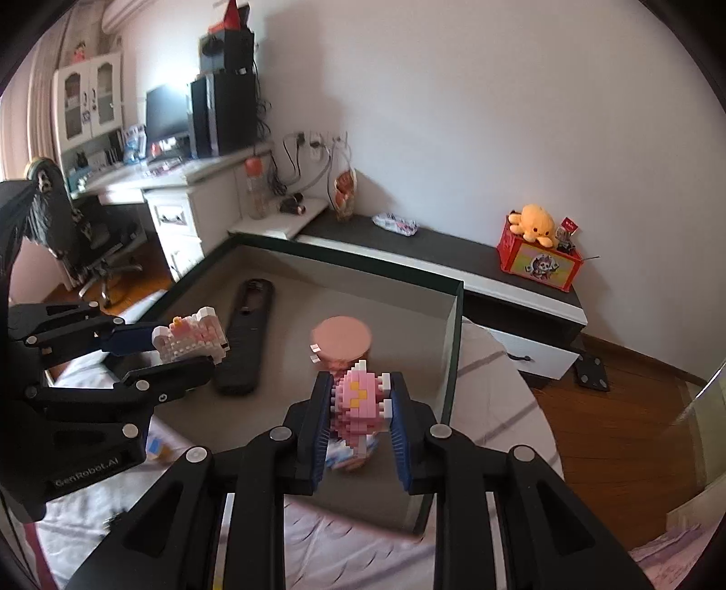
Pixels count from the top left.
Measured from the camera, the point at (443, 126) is 0.882 meters away.
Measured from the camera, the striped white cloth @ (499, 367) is 0.256 meters away.
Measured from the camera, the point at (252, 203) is 1.043 meters away.
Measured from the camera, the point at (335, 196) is 1.114 meters away.
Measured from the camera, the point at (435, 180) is 1.038 meters away.
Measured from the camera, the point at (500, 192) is 0.970 meters away.
